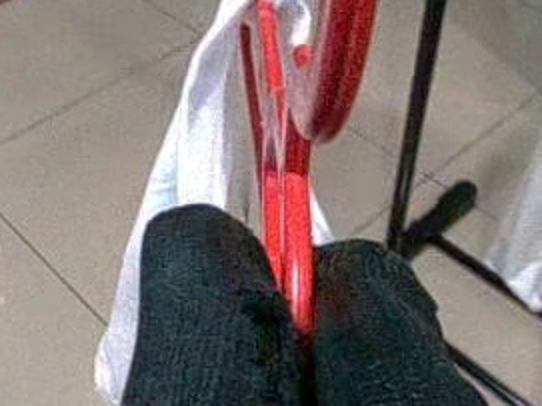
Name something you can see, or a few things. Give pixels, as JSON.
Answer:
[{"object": "red wire", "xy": [283, 125]}]

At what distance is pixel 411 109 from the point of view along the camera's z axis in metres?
0.96

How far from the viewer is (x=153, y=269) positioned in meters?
0.09

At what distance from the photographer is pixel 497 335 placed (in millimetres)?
1079

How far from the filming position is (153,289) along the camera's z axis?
8.1 cm

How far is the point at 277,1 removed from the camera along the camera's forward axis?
0.499ft

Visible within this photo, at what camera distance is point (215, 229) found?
0.09 m

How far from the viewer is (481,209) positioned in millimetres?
1236

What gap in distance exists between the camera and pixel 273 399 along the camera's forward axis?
0.214ft
